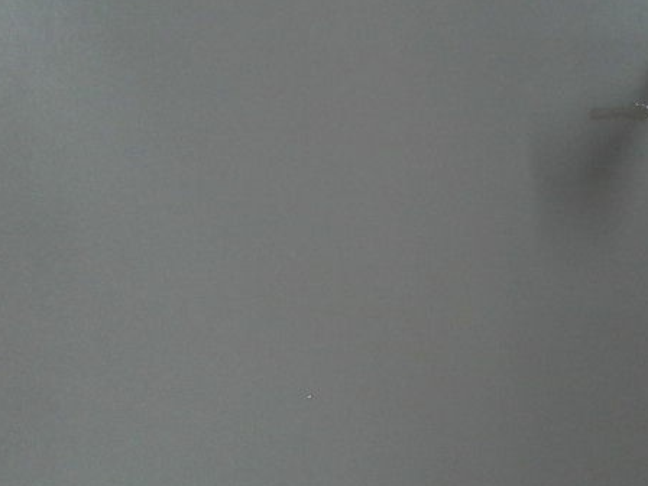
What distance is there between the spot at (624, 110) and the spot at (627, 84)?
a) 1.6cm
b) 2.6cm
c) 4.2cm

a) 1.6cm

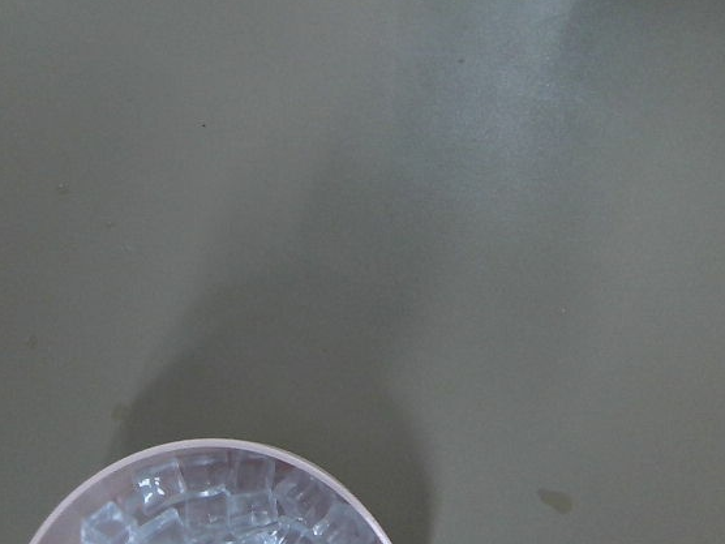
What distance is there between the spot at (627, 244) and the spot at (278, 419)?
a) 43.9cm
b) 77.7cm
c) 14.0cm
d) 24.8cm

d) 24.8cm

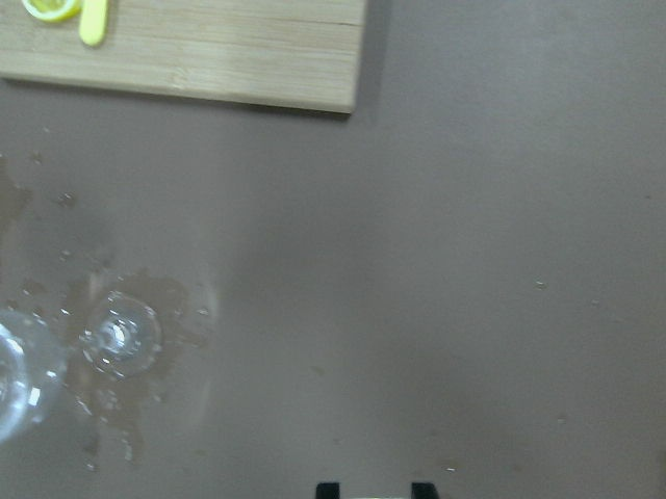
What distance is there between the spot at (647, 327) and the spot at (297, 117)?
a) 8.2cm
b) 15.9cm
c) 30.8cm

c) 30.8cm

